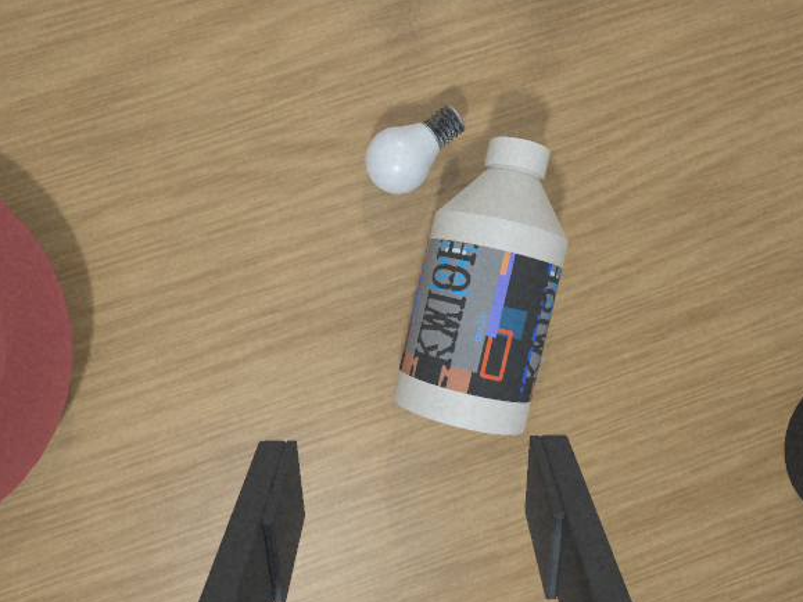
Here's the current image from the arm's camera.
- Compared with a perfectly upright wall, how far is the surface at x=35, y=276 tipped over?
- ~58 deg
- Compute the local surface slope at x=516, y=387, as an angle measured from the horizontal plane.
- ~33 deg
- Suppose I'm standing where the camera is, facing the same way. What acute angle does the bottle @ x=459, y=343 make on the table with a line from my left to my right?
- ~77 deg
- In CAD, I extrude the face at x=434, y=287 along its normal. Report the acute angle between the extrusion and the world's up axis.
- ~57 deg
